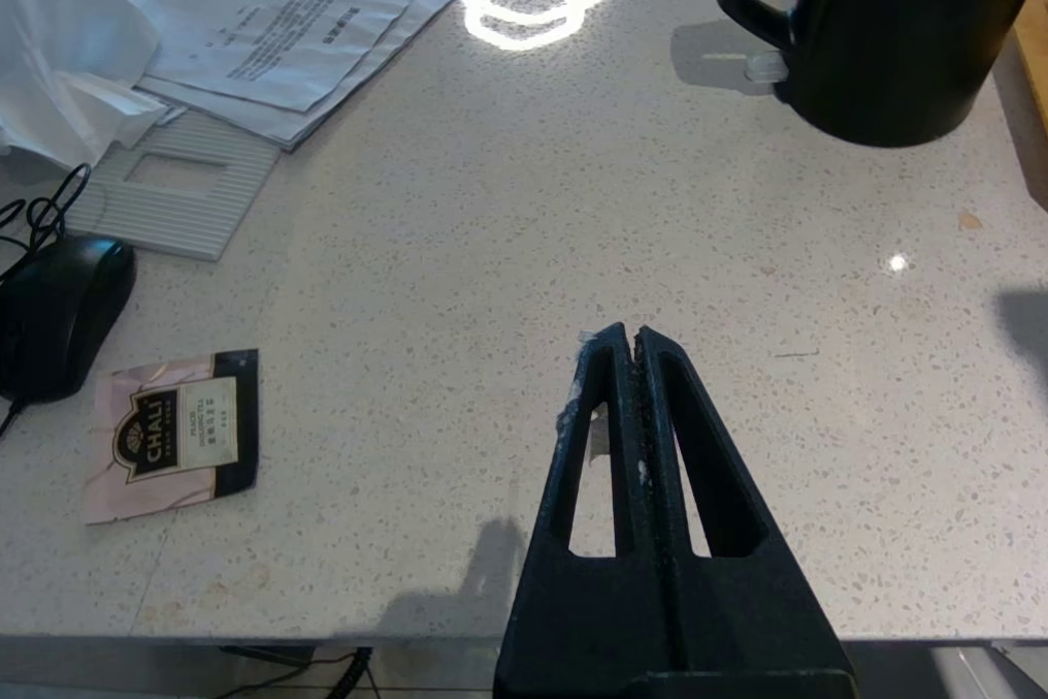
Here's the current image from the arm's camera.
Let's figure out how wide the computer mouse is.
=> 67 millimetres
